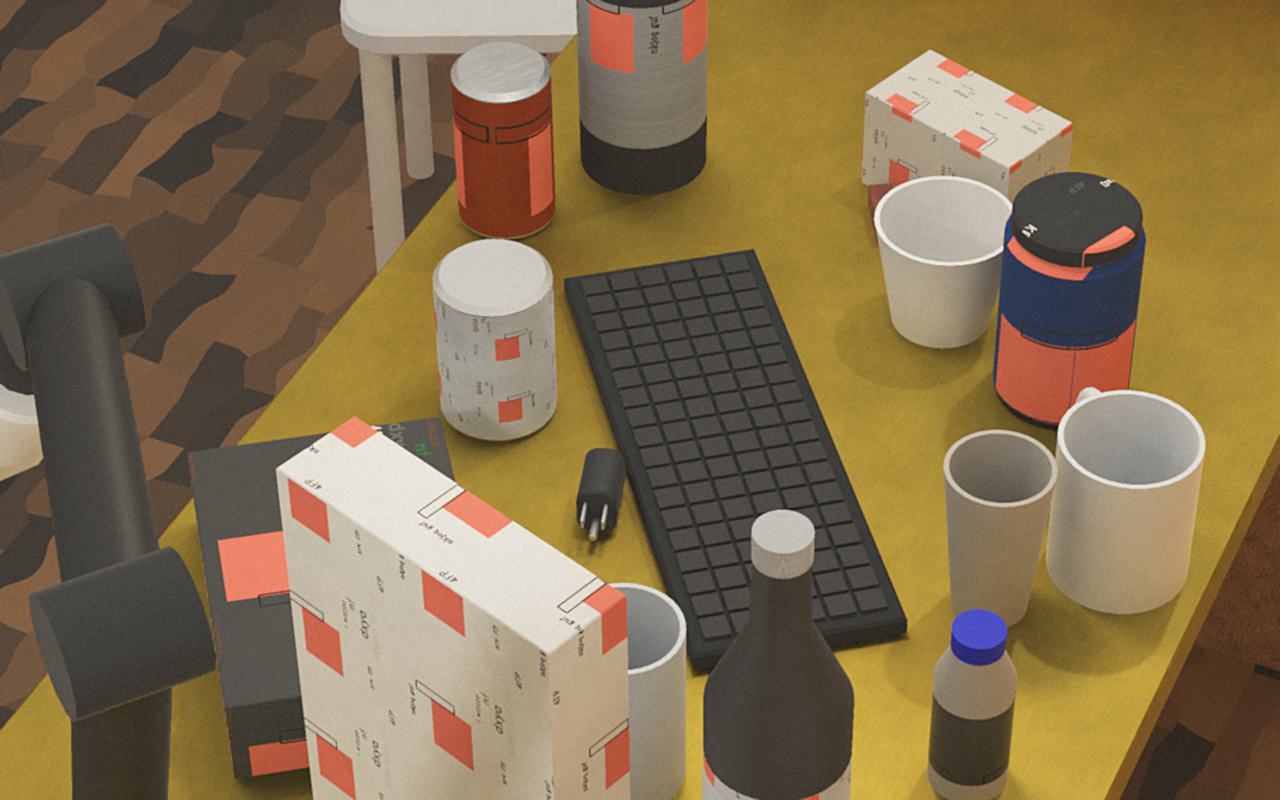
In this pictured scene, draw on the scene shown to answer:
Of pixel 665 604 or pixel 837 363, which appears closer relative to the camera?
pixel 665 604

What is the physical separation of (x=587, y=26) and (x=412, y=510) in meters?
0.669

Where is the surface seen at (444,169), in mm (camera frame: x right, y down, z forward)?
(-206, -243, 3471)

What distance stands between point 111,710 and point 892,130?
1.042 m

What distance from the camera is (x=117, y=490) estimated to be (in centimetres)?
133.3

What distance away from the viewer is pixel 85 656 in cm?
125.2

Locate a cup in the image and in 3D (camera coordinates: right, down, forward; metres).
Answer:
(942, 257), at (0.199, -0.094, 2.170)

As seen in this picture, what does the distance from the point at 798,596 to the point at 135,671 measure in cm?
42.3

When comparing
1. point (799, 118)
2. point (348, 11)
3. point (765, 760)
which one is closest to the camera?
point (765, 760)

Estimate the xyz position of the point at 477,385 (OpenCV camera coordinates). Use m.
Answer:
(-0.101, -0.009, 2.040)

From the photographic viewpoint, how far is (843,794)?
1673mm

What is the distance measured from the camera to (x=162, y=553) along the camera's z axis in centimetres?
128.3

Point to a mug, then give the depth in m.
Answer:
(1118, 523), 1.907 m

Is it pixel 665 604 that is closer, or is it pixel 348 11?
pixel 665 604

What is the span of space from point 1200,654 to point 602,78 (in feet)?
3.267

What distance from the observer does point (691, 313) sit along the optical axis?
2140 millimetres

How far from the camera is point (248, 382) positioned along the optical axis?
10.560 ft

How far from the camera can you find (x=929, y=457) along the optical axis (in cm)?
205.9

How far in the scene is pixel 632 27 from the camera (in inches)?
85.40
